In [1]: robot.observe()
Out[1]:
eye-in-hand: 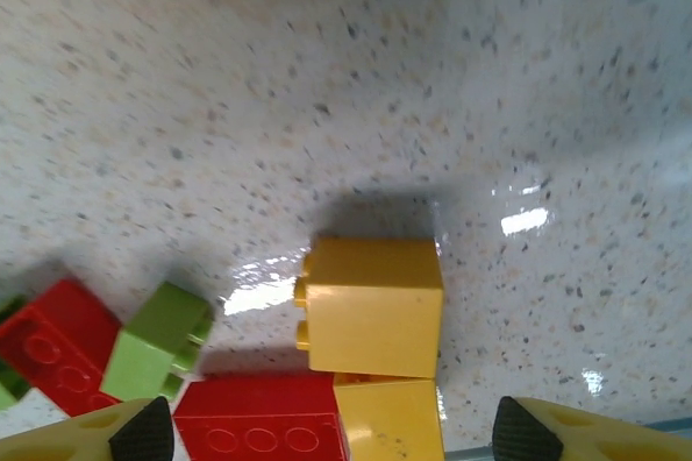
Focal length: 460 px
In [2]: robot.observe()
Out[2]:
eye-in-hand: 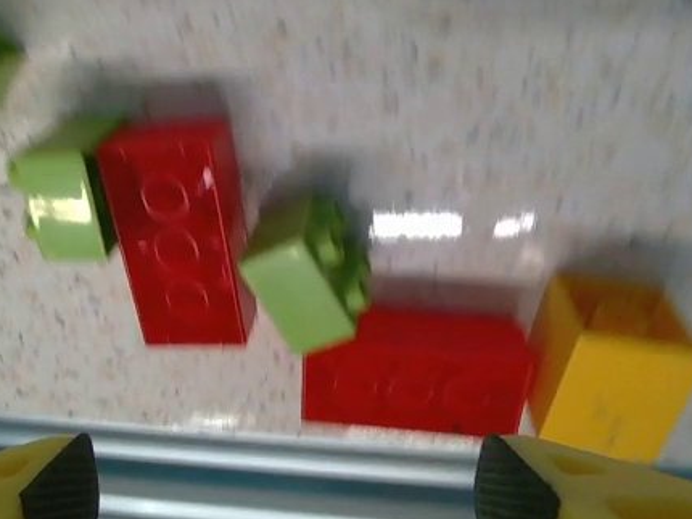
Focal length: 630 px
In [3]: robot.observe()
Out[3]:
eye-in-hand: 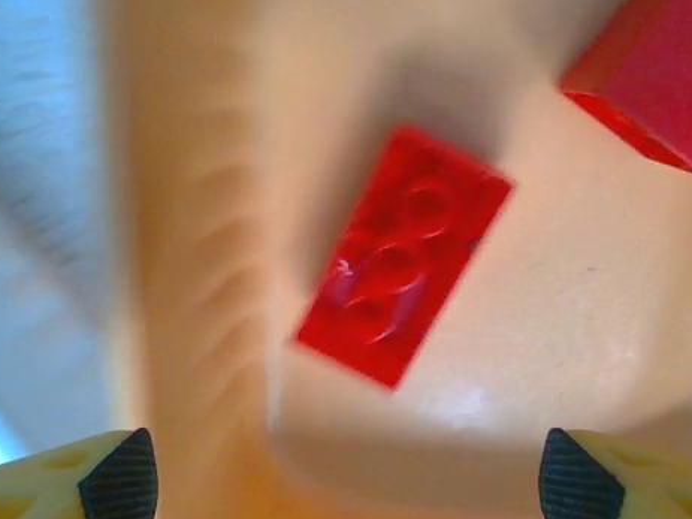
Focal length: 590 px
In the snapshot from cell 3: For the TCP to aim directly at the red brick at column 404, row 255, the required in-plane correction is 15 millimetres to the right and 5 millimetres up.
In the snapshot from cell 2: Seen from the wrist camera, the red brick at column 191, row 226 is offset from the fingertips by 25 millimetres to the left.
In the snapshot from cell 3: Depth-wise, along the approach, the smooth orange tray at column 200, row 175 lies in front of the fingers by 65 millimetres.
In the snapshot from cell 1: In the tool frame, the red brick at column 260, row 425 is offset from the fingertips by 26 millimetres to the left, 60 millimetres down and 54 millimetres forward.
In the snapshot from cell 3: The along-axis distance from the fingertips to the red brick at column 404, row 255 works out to 62 millimetres.
